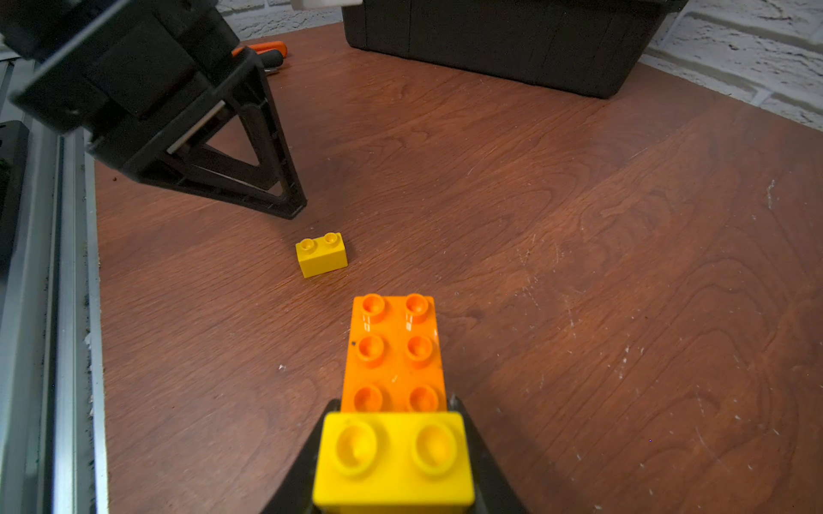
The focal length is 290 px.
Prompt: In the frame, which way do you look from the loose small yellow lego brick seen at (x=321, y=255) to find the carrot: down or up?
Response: down

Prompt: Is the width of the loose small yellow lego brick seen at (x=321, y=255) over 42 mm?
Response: No.

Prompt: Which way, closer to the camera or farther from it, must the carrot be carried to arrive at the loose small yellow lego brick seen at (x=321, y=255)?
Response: farther

